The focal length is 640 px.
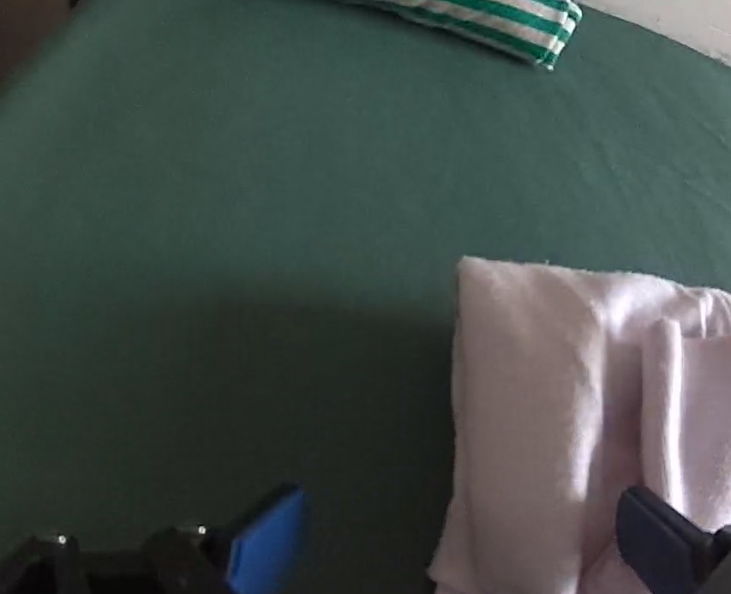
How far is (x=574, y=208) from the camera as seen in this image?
0.33 metres

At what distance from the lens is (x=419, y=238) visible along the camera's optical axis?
0.917 feet

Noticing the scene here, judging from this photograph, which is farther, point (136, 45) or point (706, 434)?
point (136, 45)

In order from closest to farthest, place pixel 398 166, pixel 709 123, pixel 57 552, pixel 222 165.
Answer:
pixel 57 552 < pixel 222 165 < pixel 398 166 < pixel 709 123

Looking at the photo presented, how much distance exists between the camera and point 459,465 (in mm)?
190

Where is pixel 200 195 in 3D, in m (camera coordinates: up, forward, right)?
(0.043, 0.262, -0.070)

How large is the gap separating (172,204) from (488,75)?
0.791ft

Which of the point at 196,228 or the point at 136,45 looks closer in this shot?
the point at 196,228

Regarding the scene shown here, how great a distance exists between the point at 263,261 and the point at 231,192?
40 millimetres

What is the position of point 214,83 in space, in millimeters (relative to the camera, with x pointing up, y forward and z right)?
(110, 316, -81)

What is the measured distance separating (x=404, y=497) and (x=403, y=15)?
342 mm

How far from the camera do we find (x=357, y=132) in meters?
0.32

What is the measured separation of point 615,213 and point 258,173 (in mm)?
196

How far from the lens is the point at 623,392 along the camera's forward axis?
17.2cm

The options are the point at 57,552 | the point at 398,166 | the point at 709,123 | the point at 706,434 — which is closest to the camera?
the point at 57,552

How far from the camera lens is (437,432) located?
0.22 m

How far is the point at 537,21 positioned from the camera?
0.41 metres

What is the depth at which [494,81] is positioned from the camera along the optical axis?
401 millimetres

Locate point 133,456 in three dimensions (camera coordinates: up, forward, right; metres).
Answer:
(-0.047, 0.184, -0.072)

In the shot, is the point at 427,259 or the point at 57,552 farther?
the point at 427,259

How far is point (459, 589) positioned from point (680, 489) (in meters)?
0.07

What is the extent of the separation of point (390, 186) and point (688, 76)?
41.4 cm

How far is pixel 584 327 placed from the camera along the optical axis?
17.9cm
